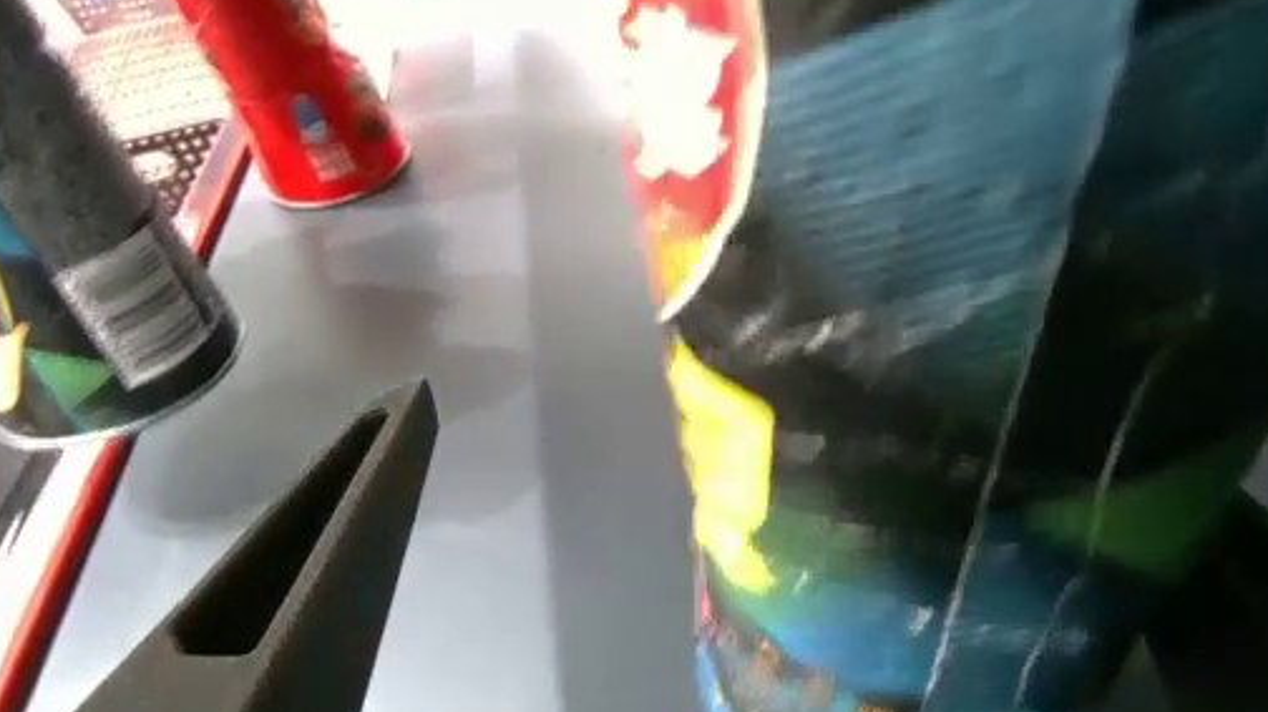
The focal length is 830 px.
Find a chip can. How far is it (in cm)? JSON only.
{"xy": [929, 562], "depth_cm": 7.3}
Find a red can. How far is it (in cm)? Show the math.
Location: (300, 84)
Endpoints: (232, 107), (347, 50)
Span in the image = √((347 − 232)² + (107 − 50)²) = 128 px
Physical span ≈ 5.1 cm
Distance from the camera = focal length × physical span / span in the image = 830 × 5.1 / 128 = 33.1 cm
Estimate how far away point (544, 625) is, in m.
0.221
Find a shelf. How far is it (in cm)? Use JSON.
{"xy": [501, 486], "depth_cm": 25.5}
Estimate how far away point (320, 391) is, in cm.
29.3
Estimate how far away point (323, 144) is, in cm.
34.7
